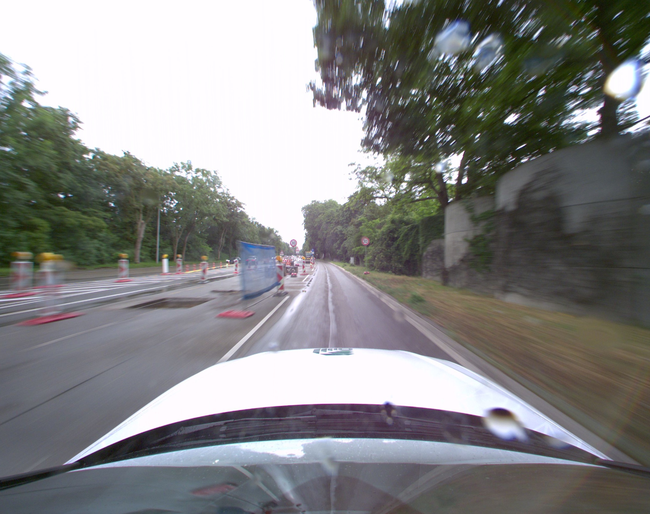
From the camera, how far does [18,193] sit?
17.7 metres

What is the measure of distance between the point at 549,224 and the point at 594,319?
2477 mm

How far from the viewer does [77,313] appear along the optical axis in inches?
253

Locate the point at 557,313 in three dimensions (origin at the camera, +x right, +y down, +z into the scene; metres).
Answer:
(5.44, 1.36, 5.80)

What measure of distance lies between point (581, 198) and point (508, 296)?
327 centimetres

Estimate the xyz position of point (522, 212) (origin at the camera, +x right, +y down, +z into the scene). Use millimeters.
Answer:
(5680, -1259, 7173)

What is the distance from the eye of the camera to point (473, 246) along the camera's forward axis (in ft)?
36.2

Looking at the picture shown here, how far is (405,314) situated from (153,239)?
41.3m

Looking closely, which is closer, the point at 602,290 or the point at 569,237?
the point at 602,290

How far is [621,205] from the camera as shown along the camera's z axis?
551 cm

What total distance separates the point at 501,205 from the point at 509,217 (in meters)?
0.82

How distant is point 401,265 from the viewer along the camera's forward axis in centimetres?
2058

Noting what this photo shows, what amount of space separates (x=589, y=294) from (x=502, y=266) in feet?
7.85

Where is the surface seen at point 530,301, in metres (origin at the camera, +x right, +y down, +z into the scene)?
(5.73, 1.30, 6.94)

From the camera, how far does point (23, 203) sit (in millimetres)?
17986

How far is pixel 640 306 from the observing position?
5.31m

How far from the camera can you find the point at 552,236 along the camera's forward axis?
21.2 ft

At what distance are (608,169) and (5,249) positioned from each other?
3590 centimetres

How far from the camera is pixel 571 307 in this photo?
608 centimetres

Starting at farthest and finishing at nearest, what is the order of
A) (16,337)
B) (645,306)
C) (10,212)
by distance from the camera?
(10,212)
(645,306)
(16,337)

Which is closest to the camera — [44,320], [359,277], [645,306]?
[645,306]

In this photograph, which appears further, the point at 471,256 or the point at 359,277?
the point at 359,277

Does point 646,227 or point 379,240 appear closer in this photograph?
point 646,227
